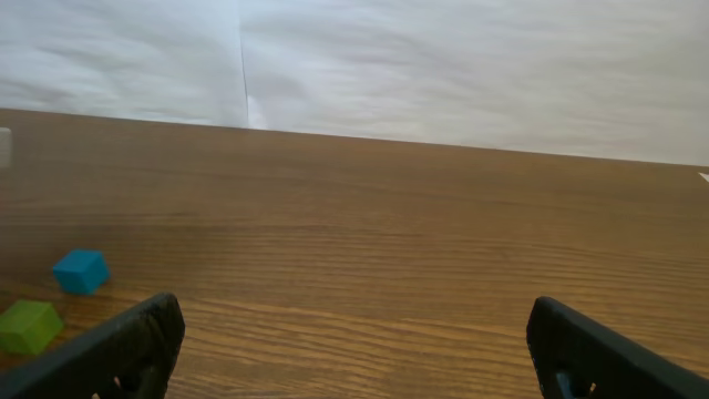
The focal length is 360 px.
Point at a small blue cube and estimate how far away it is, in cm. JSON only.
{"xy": [82, 273], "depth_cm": 30.5}
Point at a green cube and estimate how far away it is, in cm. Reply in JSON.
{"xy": [30, 321], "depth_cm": 25.6}
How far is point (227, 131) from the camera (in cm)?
63.1
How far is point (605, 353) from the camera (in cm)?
7.0
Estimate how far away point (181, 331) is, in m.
0.101
